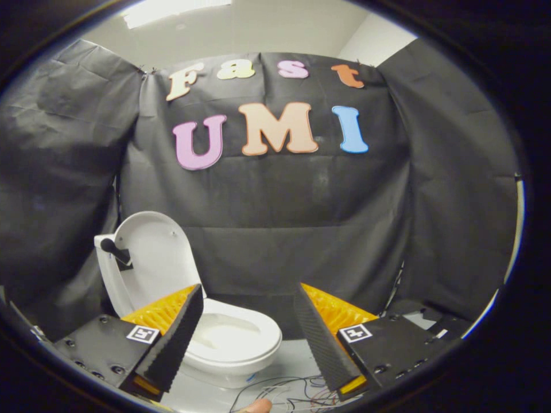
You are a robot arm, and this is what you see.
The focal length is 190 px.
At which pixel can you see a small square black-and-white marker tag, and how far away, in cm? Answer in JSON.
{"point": [143, 334], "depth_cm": 4.8}
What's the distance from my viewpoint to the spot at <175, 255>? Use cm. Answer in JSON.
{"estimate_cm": 61.3}
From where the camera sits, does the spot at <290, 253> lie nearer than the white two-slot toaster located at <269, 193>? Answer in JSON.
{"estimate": null}
